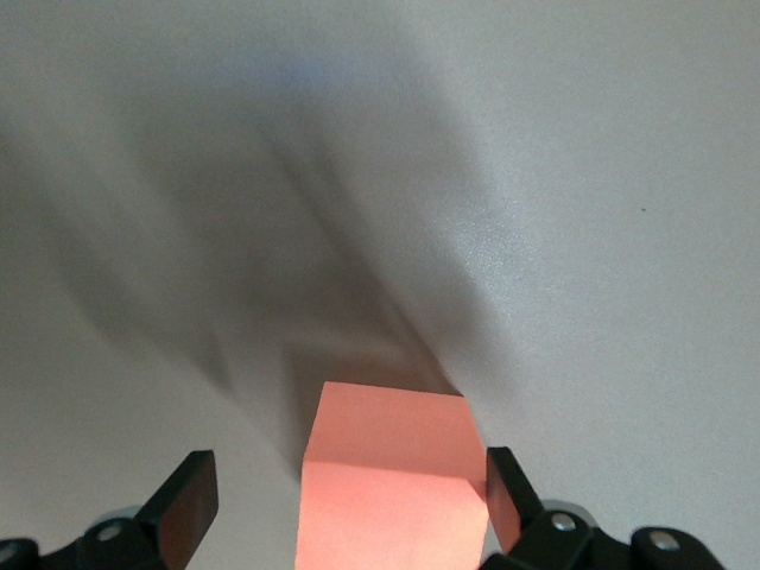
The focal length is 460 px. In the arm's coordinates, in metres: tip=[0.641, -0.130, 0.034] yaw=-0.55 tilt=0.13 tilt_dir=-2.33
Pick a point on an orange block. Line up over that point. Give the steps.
Orange block: at (394, 474)
Where the gripper would land: (352, 454)
Offset right in the image: about 0.016 m
Offset up in the image: about 0.007 m (measured parallel to the ground, though from here the point appears below the landing spot)
Image right, in the arm's axes = (cos(yaw), sin(yaw)) = (cos(-0.55), sin(-0.55)) = (0.853, -0.523)
Image up, in the arm's axes = (-sin(yaw), cos(yaw)) = (0.523, 0.853)
Move = offset right * image right + offset up * image up = 0.016 * (0.853, -0.523) + 0.007 * (0.523, 0.853) = (0.017, -0.002) m
Goal = tip + move = (0.641, -0.130) + (0.017, -0.002) = (0.658, -0.132) m
Distance to move = sqrt(0.017^2 + (-0.002)^2) = 0.017 m
Lined up before moving (within 0.02 m)? 0.017 < 0.02, so yes
